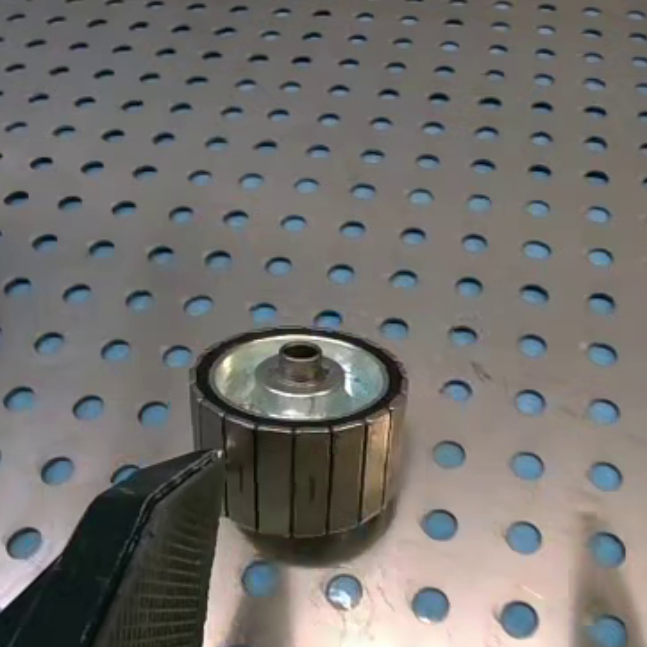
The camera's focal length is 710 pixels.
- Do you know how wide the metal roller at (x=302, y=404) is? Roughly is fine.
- The metal roller at (x=302, y=404): about 4 centimetres.
